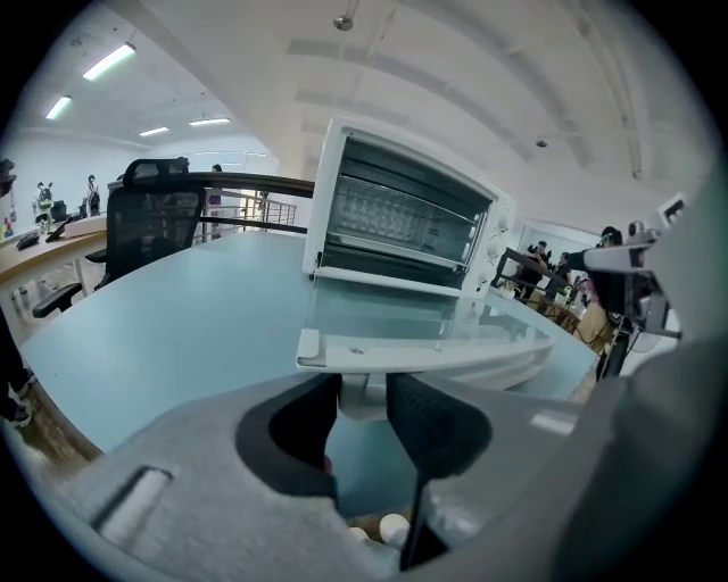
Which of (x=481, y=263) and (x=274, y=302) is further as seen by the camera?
(x=481, y=263)

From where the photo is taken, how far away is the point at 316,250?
265 millimetres

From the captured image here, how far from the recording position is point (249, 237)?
0.546 m

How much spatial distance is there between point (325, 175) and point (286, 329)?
21.5 cm

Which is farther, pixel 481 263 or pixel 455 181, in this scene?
pixel 481 263

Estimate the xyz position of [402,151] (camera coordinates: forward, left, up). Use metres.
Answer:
(0.226, -0.061, 0.211)

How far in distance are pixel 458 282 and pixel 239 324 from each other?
41.3 cm

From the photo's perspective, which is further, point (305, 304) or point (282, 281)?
point (282, 281)

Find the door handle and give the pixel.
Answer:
(512, 367)

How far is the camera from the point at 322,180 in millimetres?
223

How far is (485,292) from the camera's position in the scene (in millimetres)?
371

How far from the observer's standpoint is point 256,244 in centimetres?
46.5

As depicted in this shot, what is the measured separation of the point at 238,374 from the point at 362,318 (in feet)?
0.496

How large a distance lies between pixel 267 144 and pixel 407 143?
448.9 centimetres

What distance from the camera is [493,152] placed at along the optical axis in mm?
2932

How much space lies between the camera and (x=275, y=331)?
16.9 centimetres

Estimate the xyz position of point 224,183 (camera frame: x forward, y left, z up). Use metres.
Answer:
(0.606, 0.657, 0.484)

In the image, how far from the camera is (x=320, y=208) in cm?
24.0
